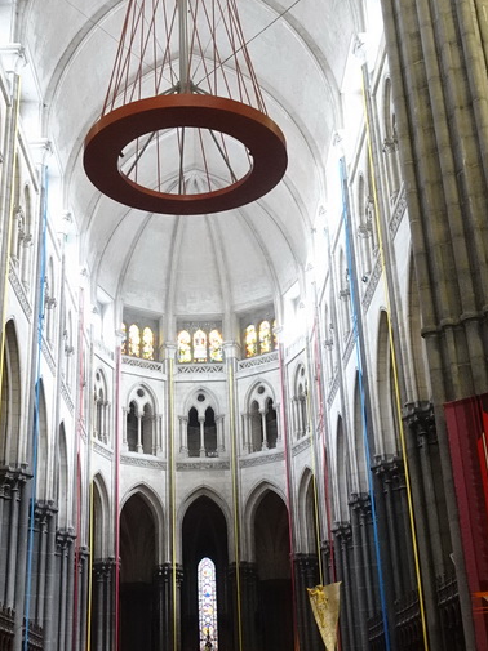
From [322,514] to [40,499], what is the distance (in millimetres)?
10983

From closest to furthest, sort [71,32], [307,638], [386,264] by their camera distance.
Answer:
[386,264] → [71,32] → [307,638]

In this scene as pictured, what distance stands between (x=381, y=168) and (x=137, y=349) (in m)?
18.9

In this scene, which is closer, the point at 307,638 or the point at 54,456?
the point at 54,456

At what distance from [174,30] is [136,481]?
1677 cm

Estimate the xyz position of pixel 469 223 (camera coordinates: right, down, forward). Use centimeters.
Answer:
(361, -165, 1629)

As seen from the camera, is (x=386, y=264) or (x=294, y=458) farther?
(x=294, y=458)

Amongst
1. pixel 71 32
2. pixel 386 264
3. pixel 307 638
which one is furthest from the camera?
pixel 307 638

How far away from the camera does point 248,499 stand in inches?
1501

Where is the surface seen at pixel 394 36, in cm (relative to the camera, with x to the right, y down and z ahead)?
(276, -532, 1839)

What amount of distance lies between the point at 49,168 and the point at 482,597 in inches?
713

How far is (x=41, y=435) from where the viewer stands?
89.4 feet

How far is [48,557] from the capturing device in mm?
27144

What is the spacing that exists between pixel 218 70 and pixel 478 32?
1674 centimetres

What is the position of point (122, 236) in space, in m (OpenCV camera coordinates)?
(-4.72, -3.44, 38.32)

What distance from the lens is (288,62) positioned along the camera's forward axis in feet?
99.3

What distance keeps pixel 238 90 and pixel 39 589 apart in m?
17.5

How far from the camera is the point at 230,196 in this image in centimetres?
1639

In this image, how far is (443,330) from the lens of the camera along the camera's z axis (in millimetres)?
16013

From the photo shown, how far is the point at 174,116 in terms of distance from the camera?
1395 centimetres

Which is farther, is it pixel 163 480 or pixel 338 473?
pixel 163 480

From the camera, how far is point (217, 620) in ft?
131

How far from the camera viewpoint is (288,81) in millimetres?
30989
